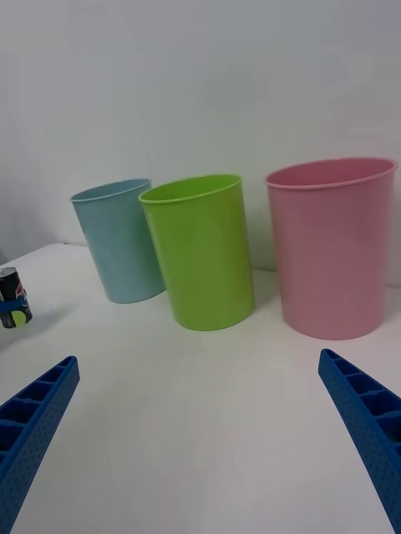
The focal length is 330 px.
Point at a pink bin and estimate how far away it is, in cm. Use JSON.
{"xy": [334, 250], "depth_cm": 37.9}
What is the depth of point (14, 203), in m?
1.142
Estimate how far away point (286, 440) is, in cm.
33.7
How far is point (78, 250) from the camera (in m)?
1.012
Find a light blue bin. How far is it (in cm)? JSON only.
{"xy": [121, 242], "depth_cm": 60.1}
